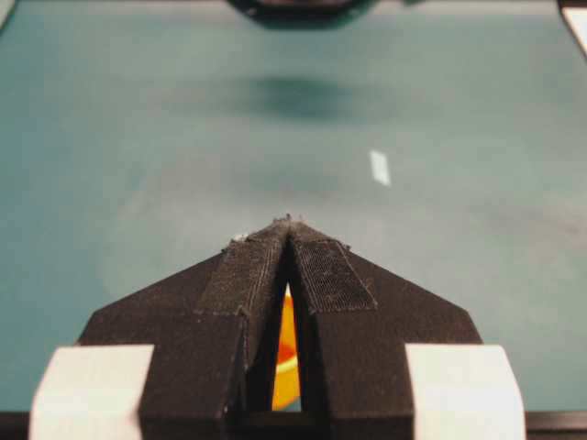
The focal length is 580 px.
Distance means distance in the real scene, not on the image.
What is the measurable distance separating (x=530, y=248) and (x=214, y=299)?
1.417 feet

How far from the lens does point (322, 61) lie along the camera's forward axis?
0.641 m

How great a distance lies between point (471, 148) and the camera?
1.786 ft

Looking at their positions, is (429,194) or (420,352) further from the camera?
(429,194)

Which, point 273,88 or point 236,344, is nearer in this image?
point 236,344

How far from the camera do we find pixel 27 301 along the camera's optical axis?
41.4cm

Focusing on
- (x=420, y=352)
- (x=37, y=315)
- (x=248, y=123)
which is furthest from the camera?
(x=248, y=123)

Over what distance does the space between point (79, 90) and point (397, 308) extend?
601mm

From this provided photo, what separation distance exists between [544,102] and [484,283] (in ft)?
0.867

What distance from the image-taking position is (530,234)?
46.7cm

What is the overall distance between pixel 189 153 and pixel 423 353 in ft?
1.617

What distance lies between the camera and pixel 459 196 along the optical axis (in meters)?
0.497

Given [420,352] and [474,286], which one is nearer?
[420,352]

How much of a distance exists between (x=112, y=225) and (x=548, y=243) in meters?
0.348

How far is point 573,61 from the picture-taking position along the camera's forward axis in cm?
64.2

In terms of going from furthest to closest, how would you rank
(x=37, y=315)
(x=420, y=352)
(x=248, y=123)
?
1. (x=248, y=123)
2. (x=37, y=315)
3. (x=420, y=352)

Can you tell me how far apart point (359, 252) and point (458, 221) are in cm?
9.1

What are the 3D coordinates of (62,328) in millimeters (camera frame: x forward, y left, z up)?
(398, 150, -77)

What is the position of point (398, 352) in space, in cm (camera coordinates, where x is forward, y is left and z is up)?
(6.1, -1.2, -1.4)

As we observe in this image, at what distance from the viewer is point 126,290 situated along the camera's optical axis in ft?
1.390

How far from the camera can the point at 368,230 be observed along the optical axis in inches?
18.38

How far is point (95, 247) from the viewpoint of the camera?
454mm

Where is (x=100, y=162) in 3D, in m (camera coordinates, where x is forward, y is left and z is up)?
(0.531, 0.166, 0.049)
